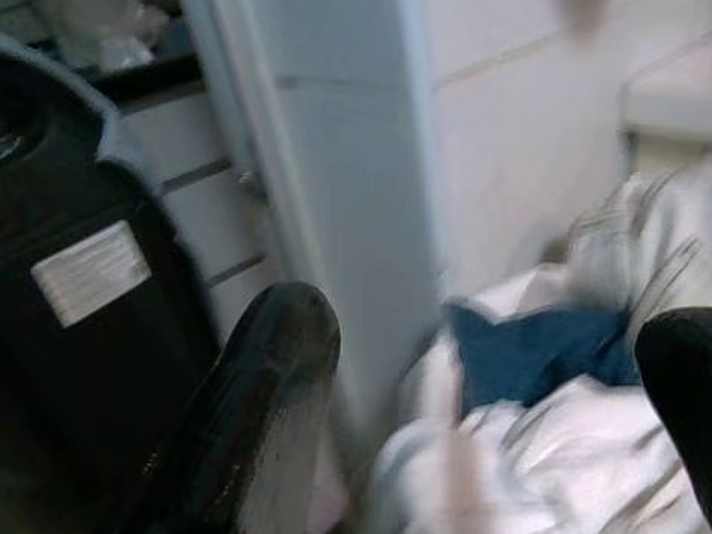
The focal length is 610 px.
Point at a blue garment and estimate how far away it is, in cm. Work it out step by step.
Position in the image: (518, 358)
Edge pixels: (461, 358), (624, 339)
Span in pixels = sqrt((624 - 461)^2 + (358 - 339)^2) = 164 px
Physical span ≈ 8.7 cm
Depth = focal length * physical span / span in pixels = 610 * 8.7 / 164 = 32.4 cm
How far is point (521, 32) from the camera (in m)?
0.336
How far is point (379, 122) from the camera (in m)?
0.314
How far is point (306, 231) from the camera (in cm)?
41.4
